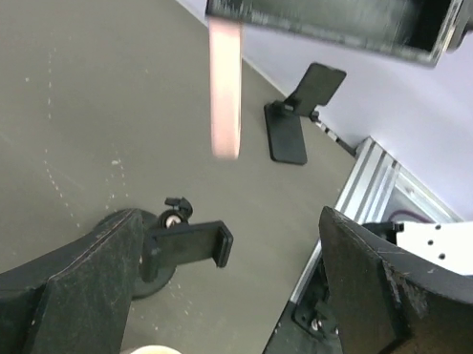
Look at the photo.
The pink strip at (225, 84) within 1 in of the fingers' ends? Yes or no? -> No.
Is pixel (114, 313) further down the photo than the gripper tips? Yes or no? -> Yes.
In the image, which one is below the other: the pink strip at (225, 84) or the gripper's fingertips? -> The gripper's fingertips.
